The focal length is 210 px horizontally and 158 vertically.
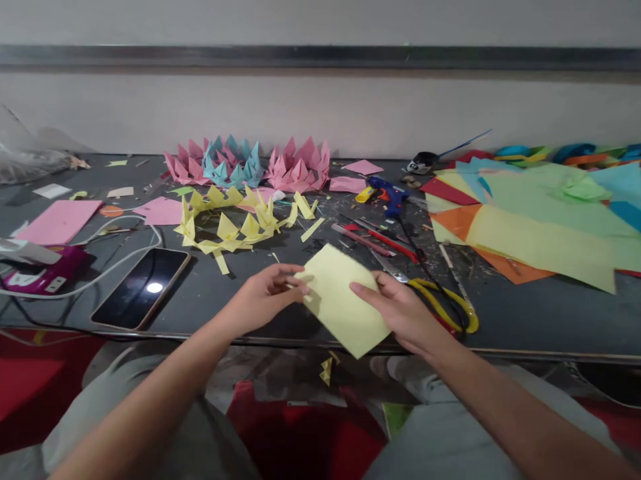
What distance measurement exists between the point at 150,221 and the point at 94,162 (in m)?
0.372

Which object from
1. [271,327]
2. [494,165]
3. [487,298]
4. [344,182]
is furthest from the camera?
[494,165]

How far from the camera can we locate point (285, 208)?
0.444m

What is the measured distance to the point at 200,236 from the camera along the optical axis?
0.366 meters

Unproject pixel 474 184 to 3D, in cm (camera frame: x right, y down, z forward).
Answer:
(35.9, -17.7, 58.2)

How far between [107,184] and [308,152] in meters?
0.501

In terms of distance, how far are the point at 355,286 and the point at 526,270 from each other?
0.333 m

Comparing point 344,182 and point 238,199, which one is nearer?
point 238,199

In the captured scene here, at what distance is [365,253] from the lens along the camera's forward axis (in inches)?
15.15

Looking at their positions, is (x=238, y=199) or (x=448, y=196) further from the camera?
(x=448, y=196)

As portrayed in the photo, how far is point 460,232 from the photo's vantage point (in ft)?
1.503

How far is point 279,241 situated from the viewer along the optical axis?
14.93 inches

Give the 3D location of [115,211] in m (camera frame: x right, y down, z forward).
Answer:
(-0.422, -0.078, 0.367)

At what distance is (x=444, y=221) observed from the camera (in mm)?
479

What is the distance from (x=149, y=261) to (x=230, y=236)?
0.143 metres

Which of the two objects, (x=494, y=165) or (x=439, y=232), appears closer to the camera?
(x=439, y=232)

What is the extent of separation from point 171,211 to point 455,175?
69.4cm

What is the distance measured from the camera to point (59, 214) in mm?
339

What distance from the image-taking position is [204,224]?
383mm

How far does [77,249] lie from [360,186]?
1.909 ft

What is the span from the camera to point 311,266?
30.9cm

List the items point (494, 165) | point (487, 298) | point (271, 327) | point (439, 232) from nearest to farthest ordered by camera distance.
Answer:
point (271, 327) < point (487, 298) < point (439, 232) < point (494, 165)

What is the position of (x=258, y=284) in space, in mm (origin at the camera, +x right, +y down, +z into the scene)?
(-72, 67, 230)
